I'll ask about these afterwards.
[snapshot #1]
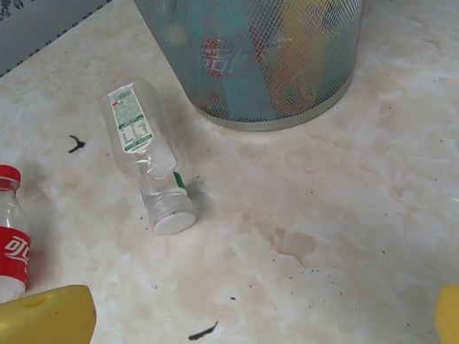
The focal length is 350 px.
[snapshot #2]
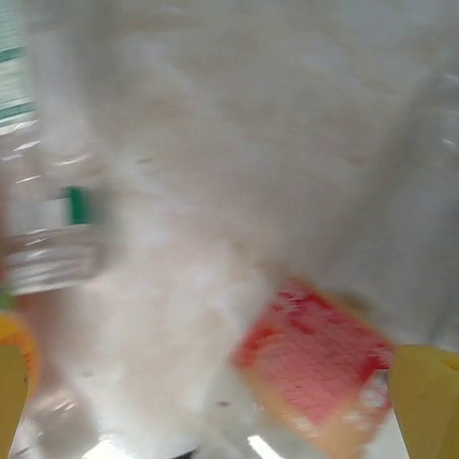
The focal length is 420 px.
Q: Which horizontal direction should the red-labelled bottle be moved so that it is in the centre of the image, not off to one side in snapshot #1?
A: right
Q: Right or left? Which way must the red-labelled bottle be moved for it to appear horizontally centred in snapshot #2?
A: left
